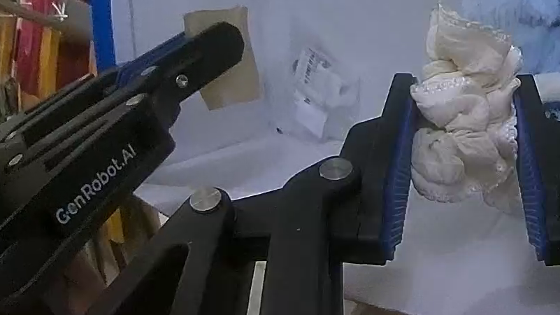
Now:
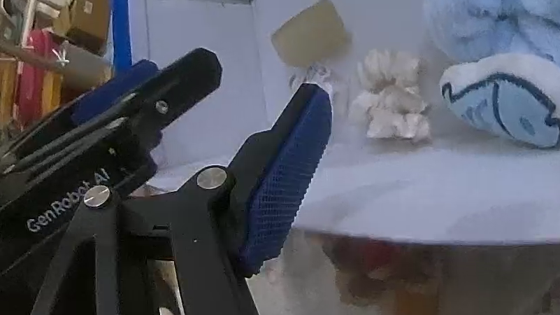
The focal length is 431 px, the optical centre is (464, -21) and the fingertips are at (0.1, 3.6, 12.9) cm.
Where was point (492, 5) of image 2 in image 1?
[548, 13]
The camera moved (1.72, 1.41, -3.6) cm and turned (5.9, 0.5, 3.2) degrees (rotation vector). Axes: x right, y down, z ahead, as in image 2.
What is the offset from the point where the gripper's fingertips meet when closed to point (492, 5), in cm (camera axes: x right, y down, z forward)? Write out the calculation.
Match in image 1: (548, 13)
Lens distortion: small
With the camera's turn undone = (548, 13) rotated by (-5.9, -0.5, -3.2) degrees = (548, 53)
Parallax in x = 548 - 492 = 56 px
Pixels from centre = 548 - 464 = 84 px
Depth = (focal length * move right - pixels from centre * move ahead) / parallax = (431 * 1.72 - 84 * (-3.6)) / 56 = (741.32 - (-302.4)) / 56 = 1043.72 / 56 = 18.6 cm
Right of the camera = (x - centre x) * depth / focal length = (492 - 464) * 18.6 / 431 = 1.2 cm
Down from the camera = (y - centre y) * depth / focal length = (5 - (-21)) * 18.6 / 431 = 1.1 cm
Offset = (right, down, depth) - fingertips = (1.2, 1.1, 18.6) - (0.1, 3.6, 12.9) = (1.1, -2.5, 5.7) cm
Is that point where the fingertips would close? no
